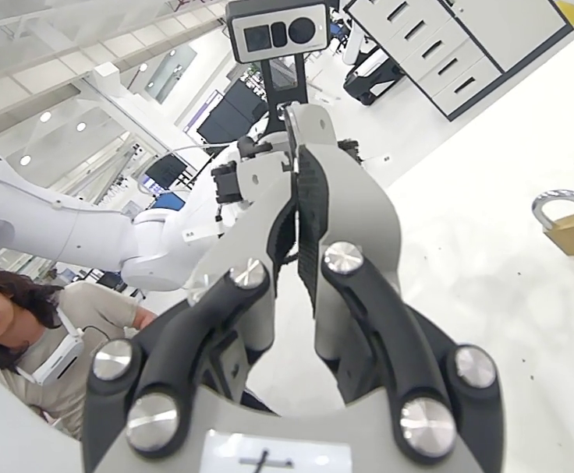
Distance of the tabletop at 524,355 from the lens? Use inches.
10.9

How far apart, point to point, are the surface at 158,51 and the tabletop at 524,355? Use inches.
224.5

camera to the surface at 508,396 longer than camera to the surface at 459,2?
No

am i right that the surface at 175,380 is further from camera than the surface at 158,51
No

